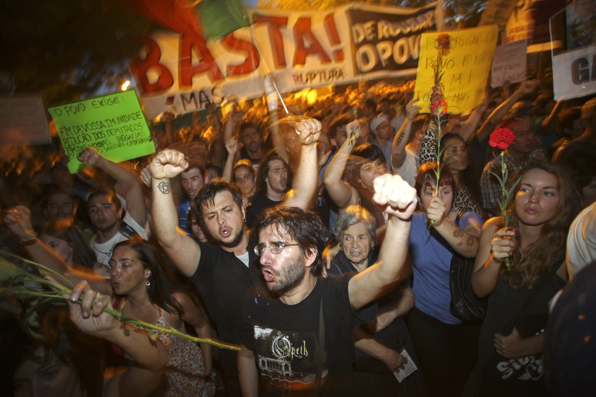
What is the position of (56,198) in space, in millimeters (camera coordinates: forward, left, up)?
(3848, 2539, -2)

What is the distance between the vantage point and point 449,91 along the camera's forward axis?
397cm

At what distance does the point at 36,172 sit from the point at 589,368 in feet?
22.6

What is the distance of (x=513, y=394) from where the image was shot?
239 cm

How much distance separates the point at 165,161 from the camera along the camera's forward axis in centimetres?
224

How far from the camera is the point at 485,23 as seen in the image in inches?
251

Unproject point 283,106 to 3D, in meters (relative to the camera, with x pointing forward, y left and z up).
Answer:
(2.93, 0.11, 0.74)

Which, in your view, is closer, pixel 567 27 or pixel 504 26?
pixel 567 27

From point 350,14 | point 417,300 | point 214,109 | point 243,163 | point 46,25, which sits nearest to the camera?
point 417,300

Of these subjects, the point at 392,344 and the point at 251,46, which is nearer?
the point at 392,344

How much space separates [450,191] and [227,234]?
1.83 meters

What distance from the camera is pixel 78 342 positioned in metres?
2.41

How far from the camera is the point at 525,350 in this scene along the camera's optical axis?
2.30 meters

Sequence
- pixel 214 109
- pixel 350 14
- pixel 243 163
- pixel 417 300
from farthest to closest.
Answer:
1. pixel 350 14
2. pixel 214 109
3. pixel 243 163
4. pixel 417 300

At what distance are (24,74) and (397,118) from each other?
7.35m

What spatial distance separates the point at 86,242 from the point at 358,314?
108 inches

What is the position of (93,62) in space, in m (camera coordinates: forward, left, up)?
(8.34, 4.66, 3.11)

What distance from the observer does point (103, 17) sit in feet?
25.8

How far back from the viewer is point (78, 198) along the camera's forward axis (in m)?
4.03

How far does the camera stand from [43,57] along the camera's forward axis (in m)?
7.53

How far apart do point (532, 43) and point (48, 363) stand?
972 cm

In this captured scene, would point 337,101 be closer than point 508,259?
No

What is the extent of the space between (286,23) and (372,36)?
1.62 metres
